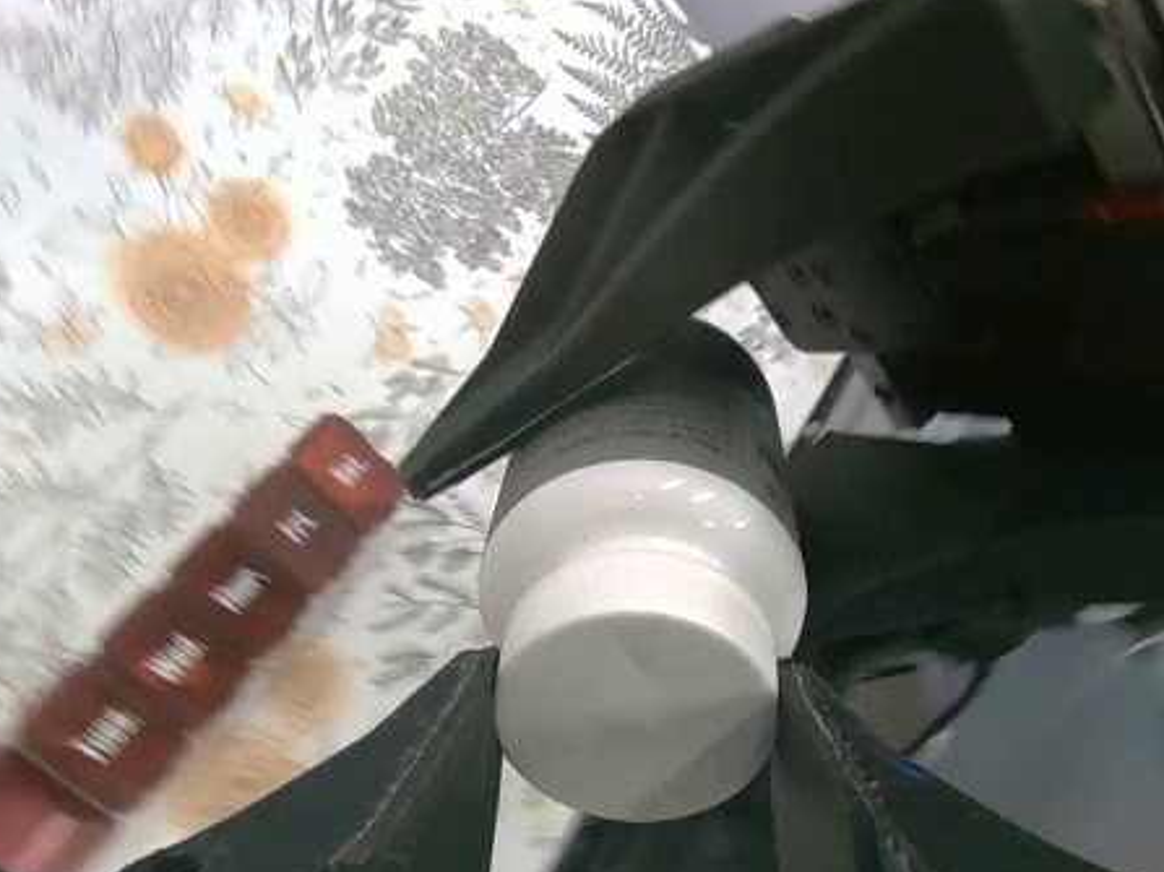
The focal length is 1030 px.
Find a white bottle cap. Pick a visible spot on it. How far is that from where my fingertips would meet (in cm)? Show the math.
Where the fingertips would meet: at (636, 685), depth ≈ 14.9 cm
White bottle cap: at (634, 654), depth ≈ 13.1 cm
Ahead = object depth − fingertip depth = 13.1 − 14.9 = -1.8 cm
Right of the fingertips ≈ 0.0 cm
Down from the fingertips ≈ -0.6 cm
Straight-line distance = √(ahead² + right² + down²) = √((-1.8)² + 0.0² + (-0.6)²) = 1.9 cm
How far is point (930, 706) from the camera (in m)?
0.558
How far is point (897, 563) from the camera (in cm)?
17.1
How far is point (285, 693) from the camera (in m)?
0.335
